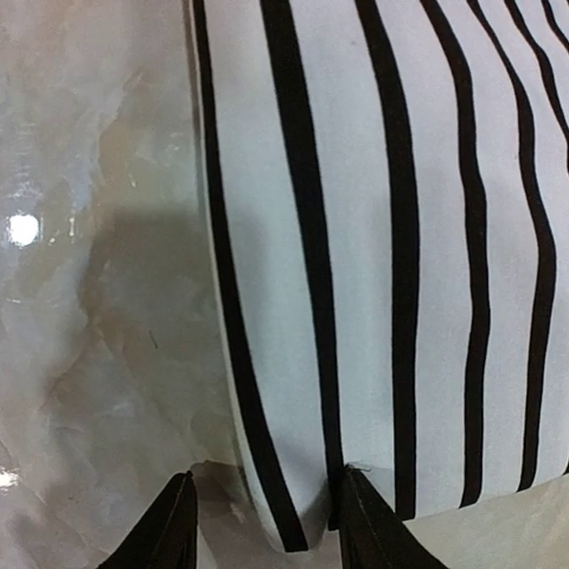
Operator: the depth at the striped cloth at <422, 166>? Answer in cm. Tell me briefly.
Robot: I'd say 9 centimeters.
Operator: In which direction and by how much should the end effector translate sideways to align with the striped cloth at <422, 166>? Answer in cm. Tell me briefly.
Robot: Should be 4 centimeters right.
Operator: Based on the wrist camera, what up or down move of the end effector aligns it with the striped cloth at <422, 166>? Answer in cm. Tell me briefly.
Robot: Jog 7 centimeters up.
